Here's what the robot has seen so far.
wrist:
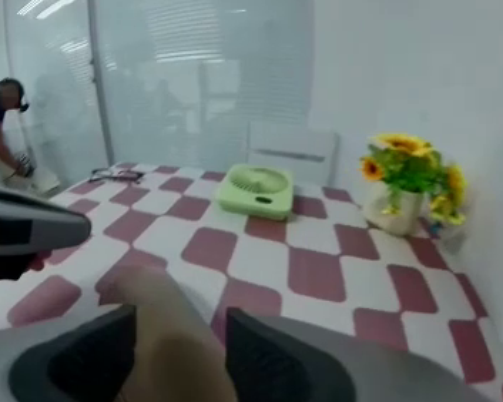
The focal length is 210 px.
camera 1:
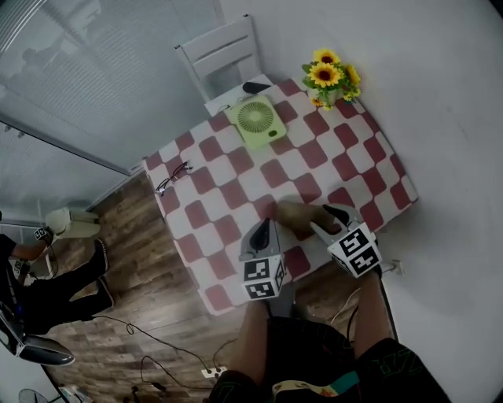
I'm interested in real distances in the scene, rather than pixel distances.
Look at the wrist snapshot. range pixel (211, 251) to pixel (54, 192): 1.721 m
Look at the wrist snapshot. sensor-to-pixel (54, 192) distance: 1.204 m
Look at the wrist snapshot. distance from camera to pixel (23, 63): 0.836 m
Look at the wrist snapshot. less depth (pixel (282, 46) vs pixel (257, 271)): pixel (257, 271)
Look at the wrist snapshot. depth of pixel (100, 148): 1.084 m
